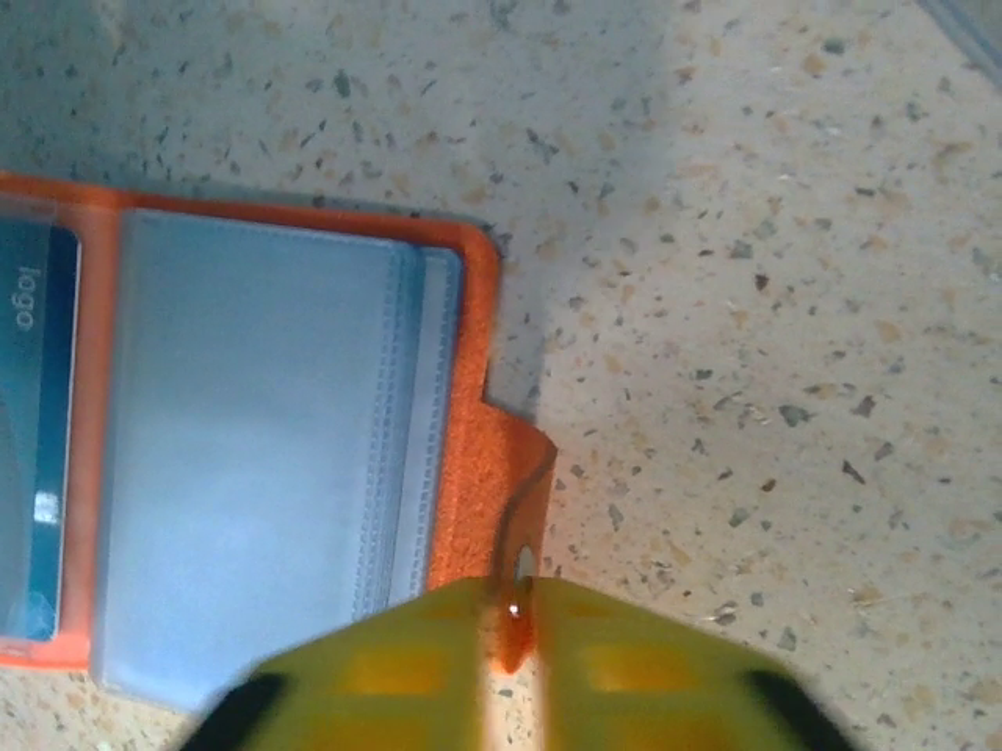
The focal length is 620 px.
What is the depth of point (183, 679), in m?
0.122
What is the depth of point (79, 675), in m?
0.143
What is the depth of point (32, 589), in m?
0.126
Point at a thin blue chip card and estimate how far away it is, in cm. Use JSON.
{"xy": [39, 254], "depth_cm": 11.7}
